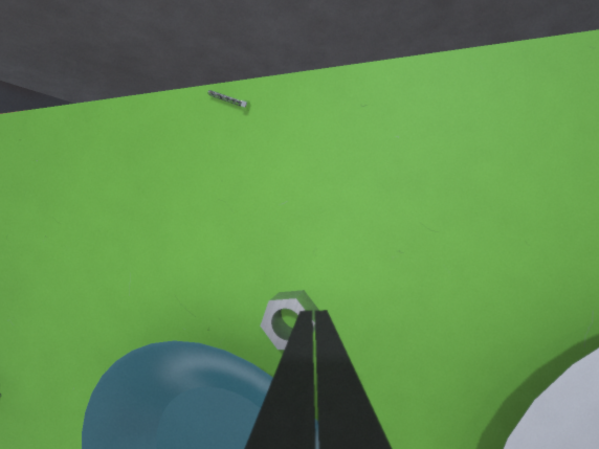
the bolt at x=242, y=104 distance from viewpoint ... 0.146 m
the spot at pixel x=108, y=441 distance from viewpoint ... 0.181 m
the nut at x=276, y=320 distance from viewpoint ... 0.148 m
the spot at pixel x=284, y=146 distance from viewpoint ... 0.145 m
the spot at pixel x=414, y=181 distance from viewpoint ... 0.127 m
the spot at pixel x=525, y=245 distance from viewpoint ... 0.115 m
